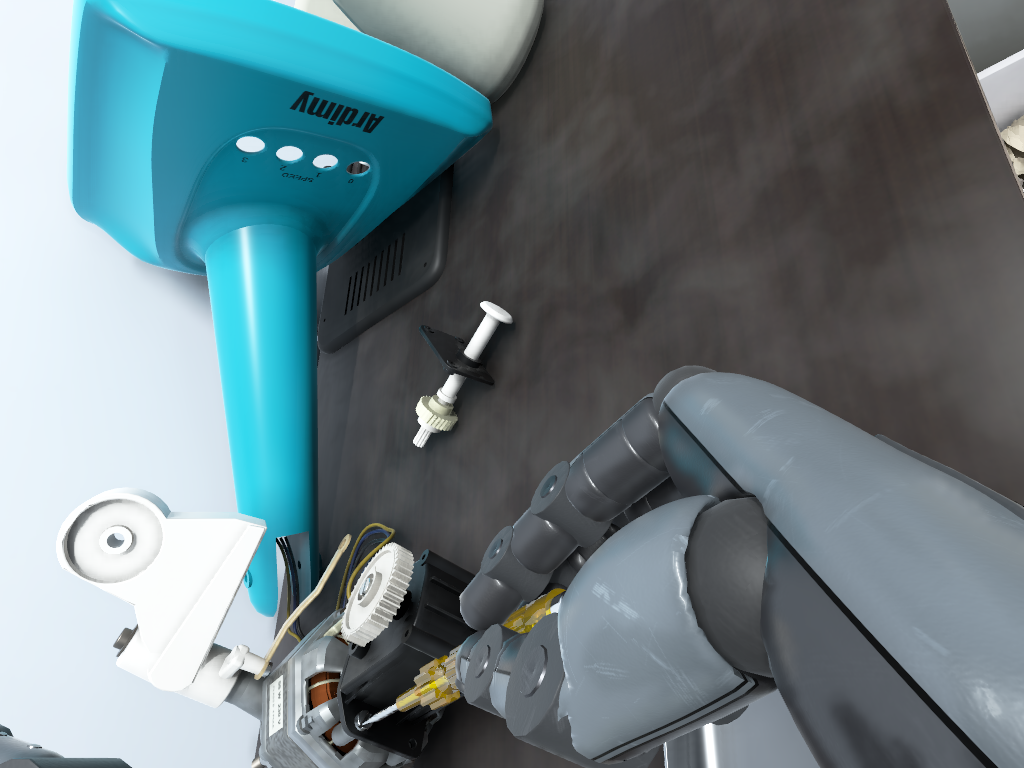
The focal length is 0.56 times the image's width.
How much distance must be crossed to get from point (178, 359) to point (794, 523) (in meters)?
0.518

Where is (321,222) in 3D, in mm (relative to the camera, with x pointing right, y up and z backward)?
(-140, 118, -430)

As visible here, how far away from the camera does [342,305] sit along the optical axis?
0.530 meters

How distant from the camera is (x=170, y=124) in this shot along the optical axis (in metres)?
0.310

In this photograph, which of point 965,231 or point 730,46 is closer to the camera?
point 965,231

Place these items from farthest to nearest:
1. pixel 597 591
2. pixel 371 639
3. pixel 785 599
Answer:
1. pixel 371 639
2. pixel 597 591
3. pixel 785 599

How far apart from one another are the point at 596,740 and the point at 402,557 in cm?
14.8

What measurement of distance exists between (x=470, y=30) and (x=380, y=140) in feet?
0.314

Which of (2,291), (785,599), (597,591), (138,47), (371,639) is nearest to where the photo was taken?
(785,599)

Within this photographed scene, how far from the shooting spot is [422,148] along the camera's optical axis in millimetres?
378

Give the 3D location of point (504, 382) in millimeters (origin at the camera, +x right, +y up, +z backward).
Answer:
(-4, 1, -334)

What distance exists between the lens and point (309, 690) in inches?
10.39

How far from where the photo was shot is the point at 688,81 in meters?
0.291

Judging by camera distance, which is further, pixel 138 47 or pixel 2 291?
pixel 2 291

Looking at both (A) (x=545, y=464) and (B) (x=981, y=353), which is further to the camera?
(A) (x=545, y=464)

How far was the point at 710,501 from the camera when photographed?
0.300ft

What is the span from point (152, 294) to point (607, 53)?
399mm

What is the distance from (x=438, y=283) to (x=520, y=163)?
3.97 inches

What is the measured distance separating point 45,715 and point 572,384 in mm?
397

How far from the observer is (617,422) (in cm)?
14.7

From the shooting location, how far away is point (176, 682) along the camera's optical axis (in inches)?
10.55

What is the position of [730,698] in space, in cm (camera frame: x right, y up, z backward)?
(3.1, -4.4, -8.2)

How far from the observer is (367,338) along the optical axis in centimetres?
48.9
